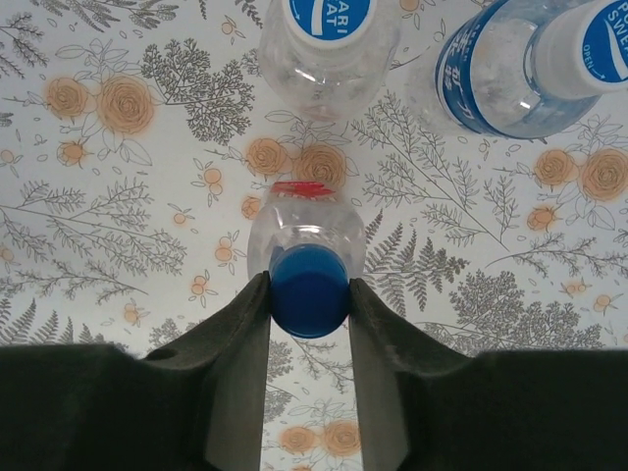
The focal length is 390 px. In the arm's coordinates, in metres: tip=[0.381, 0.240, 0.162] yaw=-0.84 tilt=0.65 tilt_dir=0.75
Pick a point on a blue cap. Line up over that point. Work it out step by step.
Blue cap: pixel (309, 289)
Where the gripper would land: (311, 283)
Error right in the picture: about -0.001 m
Error up in the picture: about 0.003 m
Picture right, in the arm's axes = (cos(yaw), sin(yaw)) = (cos(-0.84), sin(-0.84)) = (0.667, -0.745)
Picture up, in the arm's axes = (-sin(yaw), cos(yaw)) = (0.745, 0.667)
Move = error right * picture right + error up * picture up = -0.001 * (0.667, -0.745) + 0.003 * (0.745, 0.667) = (0.002, 0.003) m
Target = tip + move = (0.381, 0.240) + (0.002, 0.003) = (0.383, 0.243) m
Distance to move = sqrt(0.002^2 + 0.003^2) = 0.004 m
Already lined up (within 0.02 m)? 0.004 < 0.02, so yes
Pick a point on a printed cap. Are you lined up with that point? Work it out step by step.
Printed cap: pixel (334, 15)
Where the gripper would land: (311, 283)
Error right in the picture: about 0.007 m
Error up in the picture: about 0.100 m
Picture right, in the arm's axes = (cos(yaw), sin(yaw)) = (cos(-0.84), sin(-0.84)) = (0.667, -0.745)
Picture up, in the arm's axes = (-sin(yaw), cos(yaw)) = (0.745, 0.667)
Move = error right * picture right + error up * picture up = 0.007 * (0.667, -0.745) + 0.100 * (0.745, 0.667) = (0.079, 0.061) m
Target = tip + move = (0.381, 0.240) + (0.079, 0.061) = (0.460, 0.301) m
Distance to move = sqrt(0.079^2 + 0.061^2) = 0.100 m
Lined up (within 0.02 m)? 0.100 >= 0.02, so no
